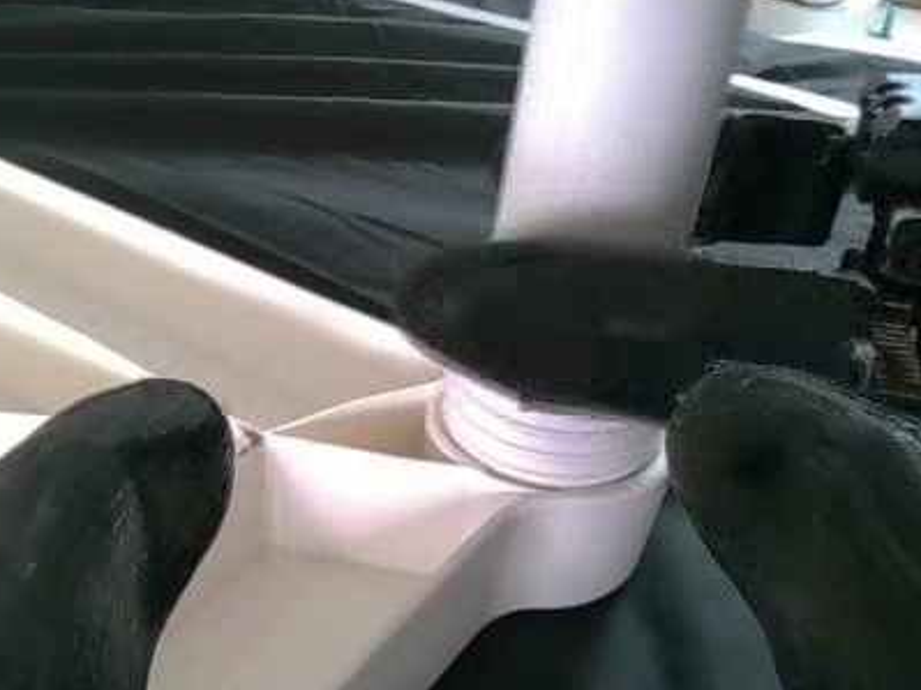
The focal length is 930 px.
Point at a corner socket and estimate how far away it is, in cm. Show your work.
Position in the image: (555, 471)
Edges: (427, 411), (643, 469)
Size in the image = sqrt((643 - 427)^2 + (469 - 411)^2) = 224 px
Physical size ≈ 4.5 cm
Depth = focal length * physical size / size in the image = 930 * 4.5 / 224 = 18.7 cm
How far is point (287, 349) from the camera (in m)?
0.236
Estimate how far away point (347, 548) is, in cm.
19.5
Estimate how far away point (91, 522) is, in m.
0.068
